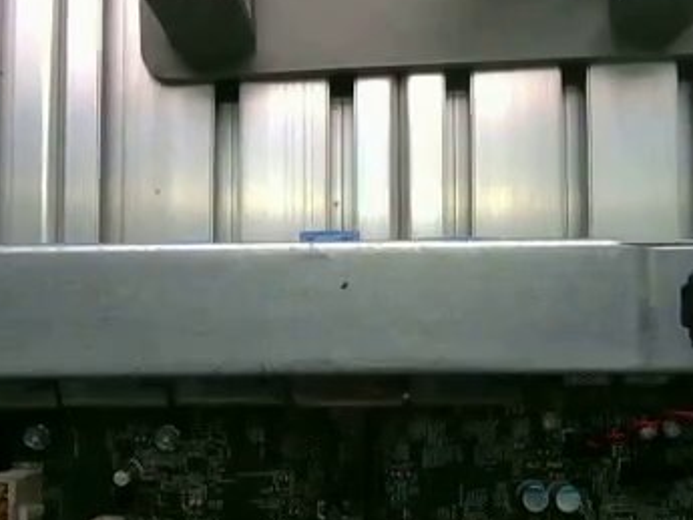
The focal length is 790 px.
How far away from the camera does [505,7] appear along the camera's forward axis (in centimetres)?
27.8

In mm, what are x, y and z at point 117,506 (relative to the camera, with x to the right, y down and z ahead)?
(-72, 77, 241)

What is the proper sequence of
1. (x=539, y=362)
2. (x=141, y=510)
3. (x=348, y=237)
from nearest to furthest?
1. (x=539, y=362)
2. (x=141, y=510)
3. (x=348, y=237)

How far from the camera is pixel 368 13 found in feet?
0.918

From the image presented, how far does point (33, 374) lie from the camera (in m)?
0.099

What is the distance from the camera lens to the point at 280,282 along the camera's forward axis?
9.9 centimetres

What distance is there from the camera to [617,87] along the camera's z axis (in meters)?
0.277

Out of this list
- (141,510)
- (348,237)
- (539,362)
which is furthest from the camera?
(348,237)

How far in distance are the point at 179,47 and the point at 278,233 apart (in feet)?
0.233

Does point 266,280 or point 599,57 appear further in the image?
point 599,57

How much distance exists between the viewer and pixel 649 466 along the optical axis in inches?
9.31

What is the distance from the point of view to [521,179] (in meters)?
0.273

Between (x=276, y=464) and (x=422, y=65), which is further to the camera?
(x=422, y=65)

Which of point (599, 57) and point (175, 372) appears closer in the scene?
point (175, 372)

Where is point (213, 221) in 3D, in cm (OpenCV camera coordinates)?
(-4.5, -1.3, 27.5)

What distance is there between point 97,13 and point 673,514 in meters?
0.256

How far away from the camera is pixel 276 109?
0.281 m

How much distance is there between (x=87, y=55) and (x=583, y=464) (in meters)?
0.217

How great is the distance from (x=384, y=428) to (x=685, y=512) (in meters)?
0.096

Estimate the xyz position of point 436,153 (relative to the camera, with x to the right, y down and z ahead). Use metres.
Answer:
(0.031, -0.036, 0.276)

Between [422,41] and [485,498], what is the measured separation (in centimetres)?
15.4

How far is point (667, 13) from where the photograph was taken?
0.874ft

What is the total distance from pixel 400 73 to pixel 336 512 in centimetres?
15.0
